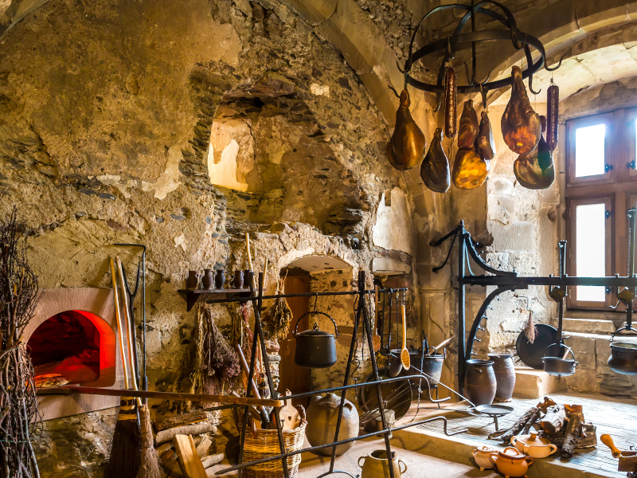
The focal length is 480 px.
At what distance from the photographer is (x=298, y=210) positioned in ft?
15.8

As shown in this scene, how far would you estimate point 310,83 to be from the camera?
435 cm

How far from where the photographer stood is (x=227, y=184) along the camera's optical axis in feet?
16.2

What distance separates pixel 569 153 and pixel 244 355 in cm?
476

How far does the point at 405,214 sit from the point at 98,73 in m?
3.40

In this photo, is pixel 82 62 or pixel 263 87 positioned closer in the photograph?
pixel 82 62

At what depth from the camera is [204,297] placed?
11.3 ft

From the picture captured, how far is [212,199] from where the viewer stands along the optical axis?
356 centimetres

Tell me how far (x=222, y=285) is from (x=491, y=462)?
2328mm

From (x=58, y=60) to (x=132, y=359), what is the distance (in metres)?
1.82

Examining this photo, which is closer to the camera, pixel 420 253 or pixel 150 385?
pixel 150 385

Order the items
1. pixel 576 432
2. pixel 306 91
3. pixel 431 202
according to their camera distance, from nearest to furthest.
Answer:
pixel 576 432, pixel 306 91, pixel 431 202

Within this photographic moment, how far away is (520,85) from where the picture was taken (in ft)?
9.50

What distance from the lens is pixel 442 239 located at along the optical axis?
5.08 metres

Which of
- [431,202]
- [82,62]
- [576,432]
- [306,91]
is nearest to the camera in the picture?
[82,62]

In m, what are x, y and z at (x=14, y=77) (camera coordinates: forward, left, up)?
(2.64, 1.67, 0.88)

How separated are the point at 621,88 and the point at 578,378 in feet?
11.1

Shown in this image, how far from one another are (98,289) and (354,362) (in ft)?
8.45

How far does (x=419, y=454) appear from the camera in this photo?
3.95m

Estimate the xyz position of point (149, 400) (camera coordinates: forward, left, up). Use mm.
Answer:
(3103, 1092, -1040)

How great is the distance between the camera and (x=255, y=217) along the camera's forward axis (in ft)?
15.6

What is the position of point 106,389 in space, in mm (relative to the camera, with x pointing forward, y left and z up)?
(2574, 1136, -807)

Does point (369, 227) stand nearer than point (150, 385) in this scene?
No
